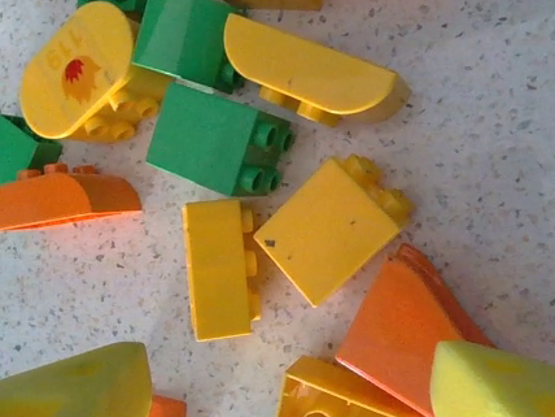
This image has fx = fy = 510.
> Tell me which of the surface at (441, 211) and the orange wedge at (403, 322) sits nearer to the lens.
orange wedge at (403, 322)
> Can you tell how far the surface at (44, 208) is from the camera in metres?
0.207
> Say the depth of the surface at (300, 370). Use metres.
0.181
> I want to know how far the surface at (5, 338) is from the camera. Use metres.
0.263
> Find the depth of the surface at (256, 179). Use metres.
0.183
